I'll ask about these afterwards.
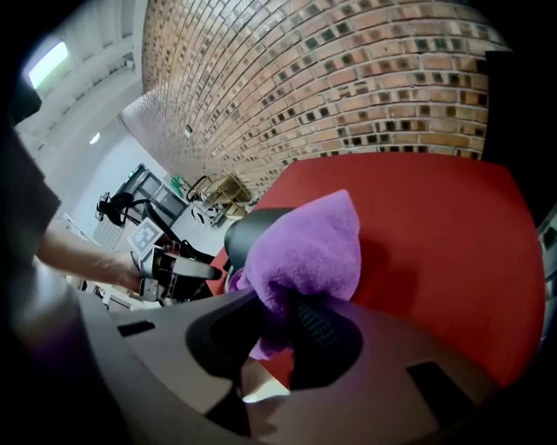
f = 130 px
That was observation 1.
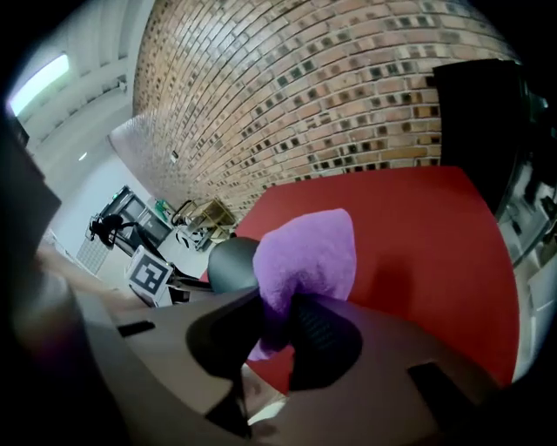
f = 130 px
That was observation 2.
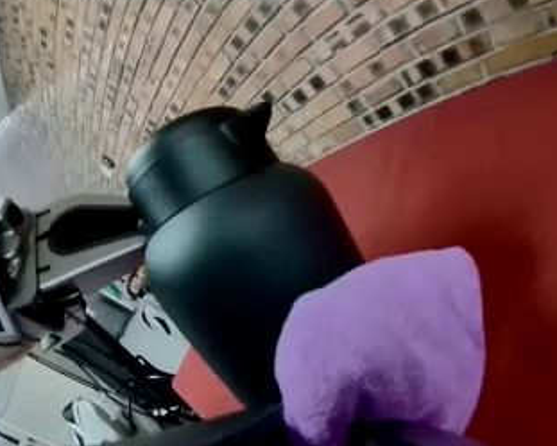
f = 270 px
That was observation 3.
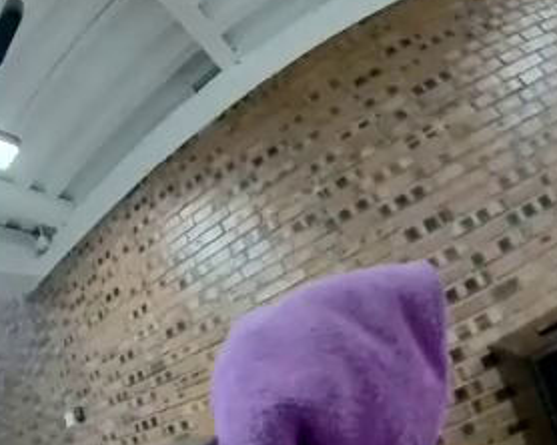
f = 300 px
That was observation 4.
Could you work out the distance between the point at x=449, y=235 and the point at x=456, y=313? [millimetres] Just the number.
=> 261
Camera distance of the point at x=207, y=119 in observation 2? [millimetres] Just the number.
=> 738
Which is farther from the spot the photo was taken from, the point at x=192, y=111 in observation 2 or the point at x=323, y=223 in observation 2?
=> point at x=192, y=111 in observation 2
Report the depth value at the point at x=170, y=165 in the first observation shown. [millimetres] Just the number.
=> 3254
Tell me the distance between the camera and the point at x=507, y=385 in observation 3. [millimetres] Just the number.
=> 114
